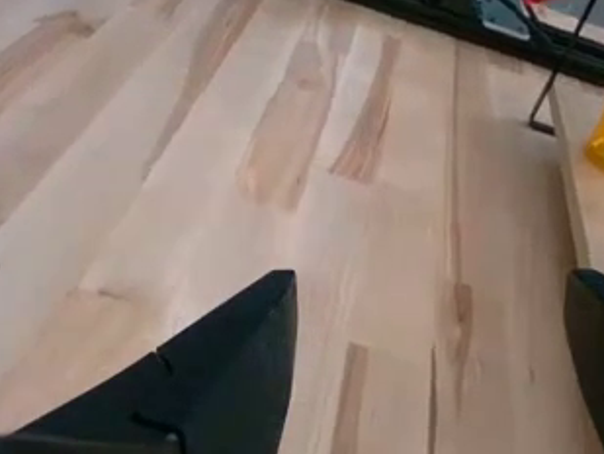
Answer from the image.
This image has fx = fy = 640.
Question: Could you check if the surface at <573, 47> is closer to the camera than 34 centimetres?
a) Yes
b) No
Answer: b

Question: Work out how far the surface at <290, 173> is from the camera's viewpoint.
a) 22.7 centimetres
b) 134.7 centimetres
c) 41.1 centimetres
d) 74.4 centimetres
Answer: c

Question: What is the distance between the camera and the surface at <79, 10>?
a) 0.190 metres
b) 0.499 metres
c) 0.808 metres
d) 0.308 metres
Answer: b

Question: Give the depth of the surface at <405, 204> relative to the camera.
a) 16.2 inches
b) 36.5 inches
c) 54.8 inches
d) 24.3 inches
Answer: a

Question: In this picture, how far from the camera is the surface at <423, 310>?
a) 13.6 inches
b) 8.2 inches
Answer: a

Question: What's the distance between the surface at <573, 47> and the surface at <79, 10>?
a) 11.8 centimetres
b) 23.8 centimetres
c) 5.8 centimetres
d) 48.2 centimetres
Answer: d

